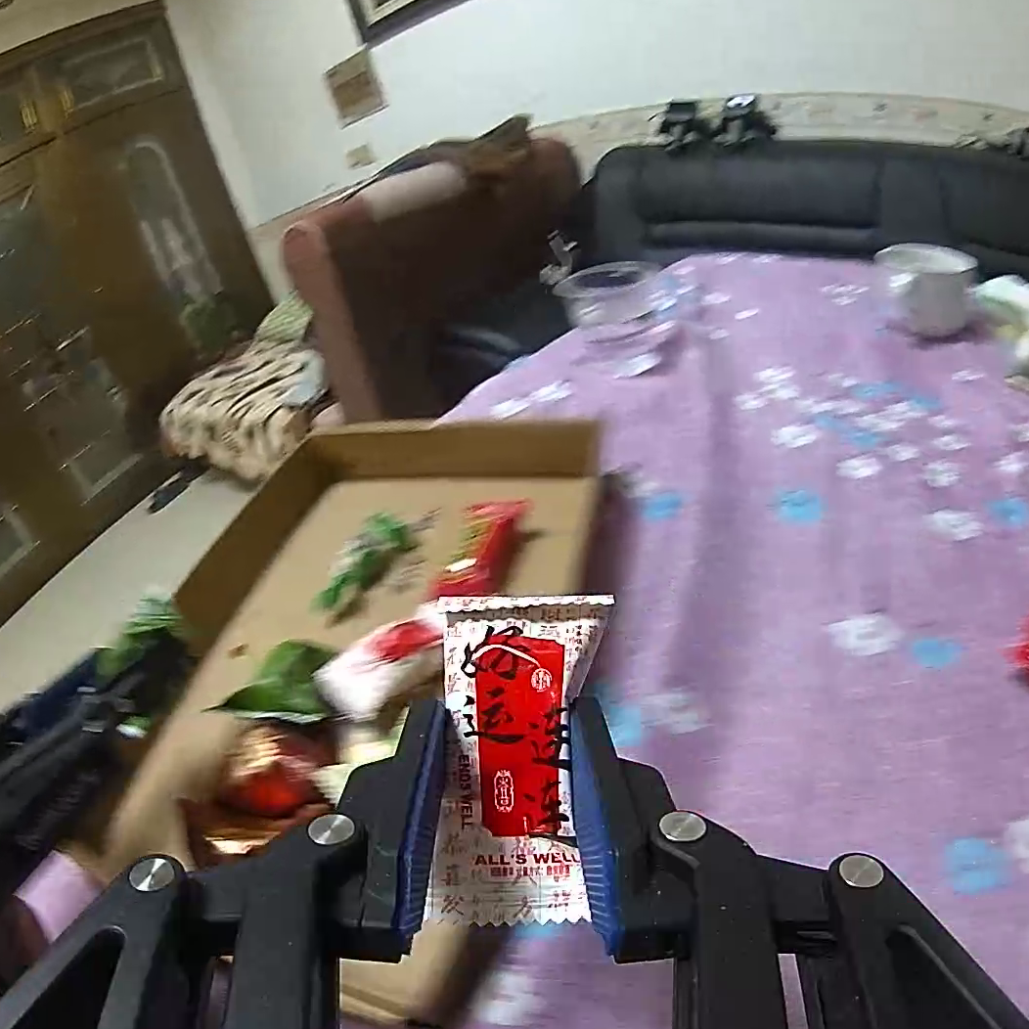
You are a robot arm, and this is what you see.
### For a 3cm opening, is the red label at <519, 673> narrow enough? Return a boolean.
true

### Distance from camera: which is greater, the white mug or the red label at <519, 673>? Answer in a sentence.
That would be the white mug.

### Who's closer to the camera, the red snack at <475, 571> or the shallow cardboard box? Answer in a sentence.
The red snack is in front.

